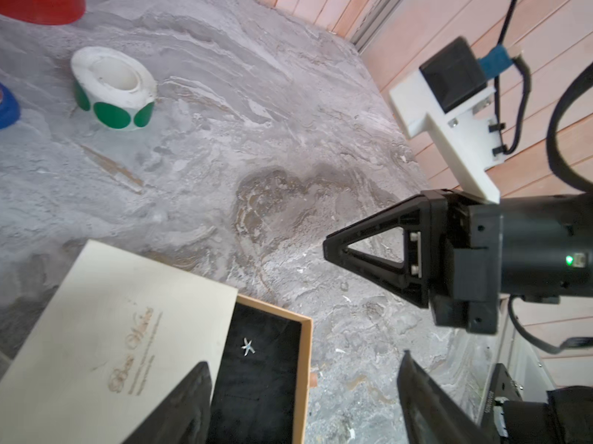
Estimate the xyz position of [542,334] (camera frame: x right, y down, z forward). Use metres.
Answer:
(0.561, 0.239, 0.541)

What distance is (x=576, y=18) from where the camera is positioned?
16.64 inches

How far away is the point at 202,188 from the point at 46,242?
10.9 cm

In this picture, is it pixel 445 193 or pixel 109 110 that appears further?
pixel 109 110

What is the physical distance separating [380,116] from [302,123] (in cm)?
27.0

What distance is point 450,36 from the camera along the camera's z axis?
546mm

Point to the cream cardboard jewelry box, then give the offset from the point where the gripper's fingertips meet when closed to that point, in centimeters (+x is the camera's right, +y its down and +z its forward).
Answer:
(109, 333), offset (-10.0, 0.2, 3.7)

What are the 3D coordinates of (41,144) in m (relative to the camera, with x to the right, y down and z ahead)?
(-0.175, -0.050, 0.178)

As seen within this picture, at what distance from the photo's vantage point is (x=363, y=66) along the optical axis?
2.009 feet

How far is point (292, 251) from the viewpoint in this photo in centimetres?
26.5

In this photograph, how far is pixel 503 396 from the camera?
0.38 m

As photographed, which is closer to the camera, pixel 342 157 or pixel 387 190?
pixel 342 157

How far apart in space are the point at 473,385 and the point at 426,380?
40.9 cm

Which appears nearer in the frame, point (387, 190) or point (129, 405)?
point (129, 405)

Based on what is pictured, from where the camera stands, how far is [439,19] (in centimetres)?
55.1

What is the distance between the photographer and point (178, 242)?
20.2 centimetres

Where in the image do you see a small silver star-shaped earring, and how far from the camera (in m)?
(247,346), 0.193 m

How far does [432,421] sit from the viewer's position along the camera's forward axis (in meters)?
0.07

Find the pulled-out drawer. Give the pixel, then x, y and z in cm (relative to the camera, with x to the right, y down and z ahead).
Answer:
[264, 368], at (-2.5, 10.8, 19.4)

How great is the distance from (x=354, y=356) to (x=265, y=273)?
0.419 ft
